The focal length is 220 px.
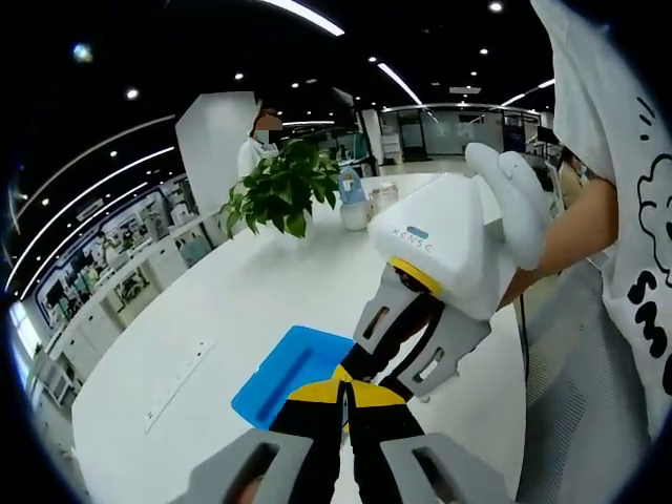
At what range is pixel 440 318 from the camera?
12.9cm

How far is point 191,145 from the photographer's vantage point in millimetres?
1762

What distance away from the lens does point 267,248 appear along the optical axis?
765mm

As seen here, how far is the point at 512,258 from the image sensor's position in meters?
0.08

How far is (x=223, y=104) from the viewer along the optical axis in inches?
71.94

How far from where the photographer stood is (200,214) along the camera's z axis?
2061 mm

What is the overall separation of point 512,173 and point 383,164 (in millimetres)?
5029

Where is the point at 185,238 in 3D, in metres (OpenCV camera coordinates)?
(-2.068, -0.391, 2.299)

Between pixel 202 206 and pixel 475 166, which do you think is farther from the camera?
pixel 202 206

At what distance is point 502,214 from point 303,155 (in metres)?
0.60

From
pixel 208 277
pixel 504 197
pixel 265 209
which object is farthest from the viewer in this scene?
pixel 208 277

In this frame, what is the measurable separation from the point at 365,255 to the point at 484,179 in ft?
1.61

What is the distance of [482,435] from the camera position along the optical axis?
0.17 metres

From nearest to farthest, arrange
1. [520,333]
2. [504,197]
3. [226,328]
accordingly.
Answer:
[504,197] < [520,333] < [226,328]

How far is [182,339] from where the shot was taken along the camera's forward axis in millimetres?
430

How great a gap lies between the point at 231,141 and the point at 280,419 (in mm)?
2928

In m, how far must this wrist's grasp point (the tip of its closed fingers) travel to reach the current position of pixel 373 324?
0.05

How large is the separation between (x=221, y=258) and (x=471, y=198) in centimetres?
91.3

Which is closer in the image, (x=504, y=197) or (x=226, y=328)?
(x=504, y=197)

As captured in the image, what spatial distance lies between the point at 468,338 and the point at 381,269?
393 millimetres

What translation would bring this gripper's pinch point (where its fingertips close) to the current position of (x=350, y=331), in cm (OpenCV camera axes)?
(0.6, 5.0, 25.7)

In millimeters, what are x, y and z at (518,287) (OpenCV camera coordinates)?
(122, 13, 120)

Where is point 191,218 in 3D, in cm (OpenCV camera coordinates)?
(-172.1, -56.3, 200.0)

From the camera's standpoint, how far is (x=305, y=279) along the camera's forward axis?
1.766ft

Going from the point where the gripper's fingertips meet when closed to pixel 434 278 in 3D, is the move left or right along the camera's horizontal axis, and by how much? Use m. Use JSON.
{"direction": "right", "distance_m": 0.032}

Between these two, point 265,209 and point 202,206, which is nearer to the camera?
point 265,209

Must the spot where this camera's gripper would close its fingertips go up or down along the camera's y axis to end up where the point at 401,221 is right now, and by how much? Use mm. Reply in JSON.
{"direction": "up", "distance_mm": 79}
